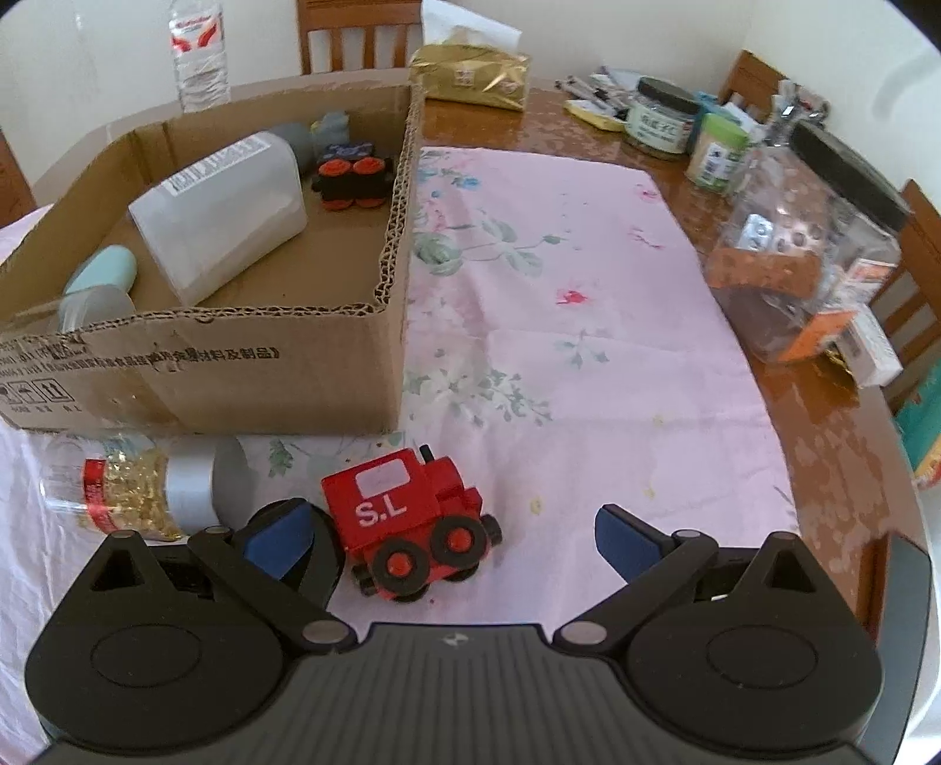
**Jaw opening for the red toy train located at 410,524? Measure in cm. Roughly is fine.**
That'd be about 5 centimetres.

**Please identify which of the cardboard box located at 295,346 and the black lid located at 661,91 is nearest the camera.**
The cardboard box is the nearer one.

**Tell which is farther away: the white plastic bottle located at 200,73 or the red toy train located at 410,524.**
Looks like the white plastic bottle.

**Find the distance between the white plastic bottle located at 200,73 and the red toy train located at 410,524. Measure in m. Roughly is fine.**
Approximately 0.51 metres.

